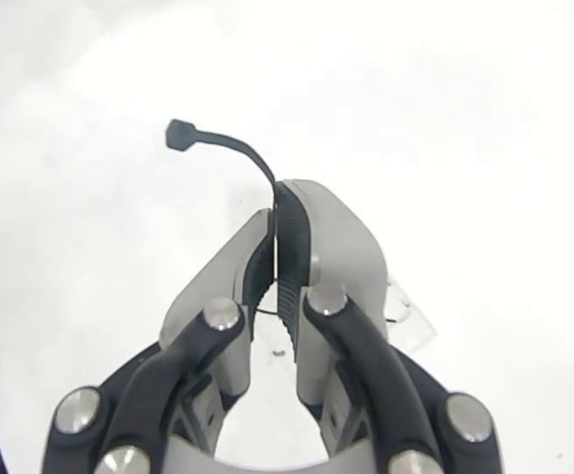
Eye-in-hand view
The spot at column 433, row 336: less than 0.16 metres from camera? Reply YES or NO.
NO
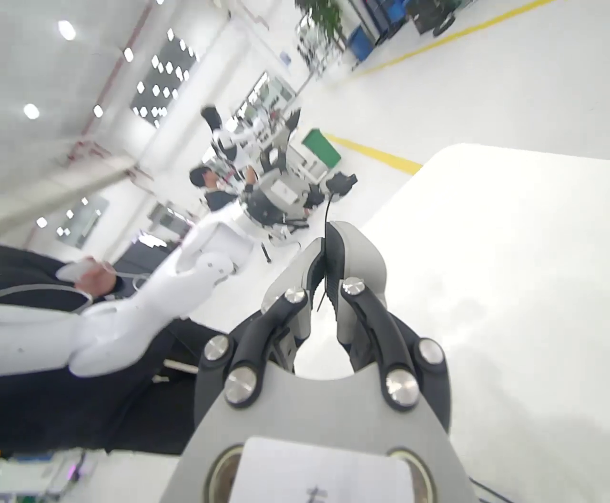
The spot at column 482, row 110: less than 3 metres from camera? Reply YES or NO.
YES
